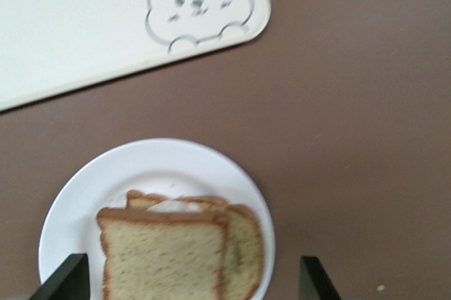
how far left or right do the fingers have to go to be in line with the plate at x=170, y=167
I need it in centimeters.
left: 3.8
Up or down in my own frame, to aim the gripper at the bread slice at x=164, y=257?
down
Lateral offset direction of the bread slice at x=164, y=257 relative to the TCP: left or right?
left
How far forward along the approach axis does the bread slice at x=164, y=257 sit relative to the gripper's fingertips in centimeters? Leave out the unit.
14.2
